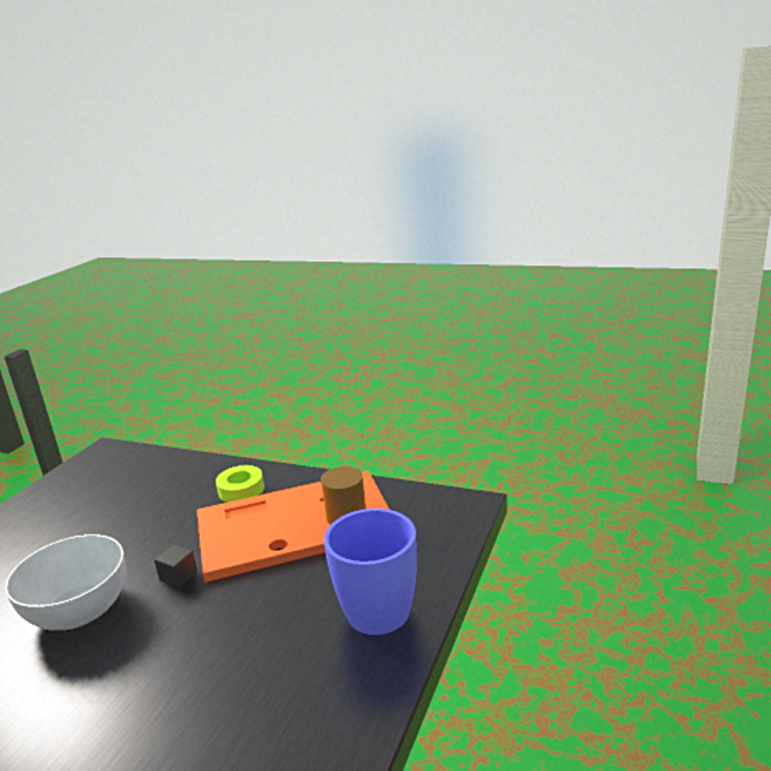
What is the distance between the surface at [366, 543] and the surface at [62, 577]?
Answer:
331 mm
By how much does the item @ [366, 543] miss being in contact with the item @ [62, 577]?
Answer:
213 mm
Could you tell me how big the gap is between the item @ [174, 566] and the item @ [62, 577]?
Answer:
28 mm
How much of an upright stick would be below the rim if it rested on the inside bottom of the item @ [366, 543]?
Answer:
85 mm
